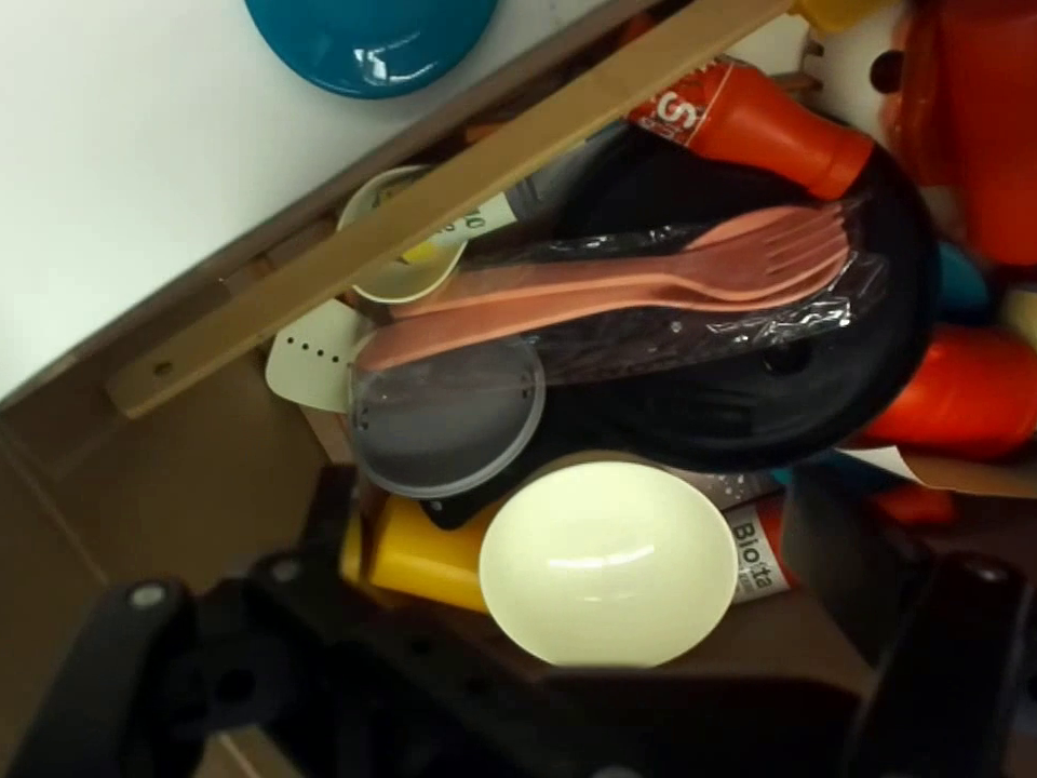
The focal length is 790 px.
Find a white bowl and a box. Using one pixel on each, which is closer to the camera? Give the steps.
White bowl: at (606, 558), depth: about 25.5 cm
Box: at (135, 471), depth: about 20.3 cm
Compare the depths: 20.3 < 25.5
Closer to the camera: box
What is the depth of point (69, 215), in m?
0.350
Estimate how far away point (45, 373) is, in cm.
18.8
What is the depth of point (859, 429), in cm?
24.1
